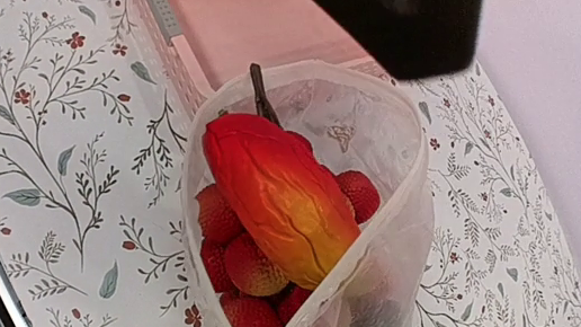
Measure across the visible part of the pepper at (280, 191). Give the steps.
Real size ≈ 4.4 cm
Edge pixels: (241, 221), (319, 164)
Apparent size = √((319 - 241)² + (221 - 164)²) = 97 px
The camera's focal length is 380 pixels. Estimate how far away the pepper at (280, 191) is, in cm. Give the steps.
Distance = focal length × real size / apparent size = 380 × 4.4 / 97 = 17.2 cm
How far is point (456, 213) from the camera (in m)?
0.423
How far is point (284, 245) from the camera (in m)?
0.164
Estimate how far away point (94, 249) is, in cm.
28.4
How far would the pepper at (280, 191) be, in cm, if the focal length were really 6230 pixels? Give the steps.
Distance = focal length × real size / apparent size = 6230 × 4.4 / 97 = 282.6 cm
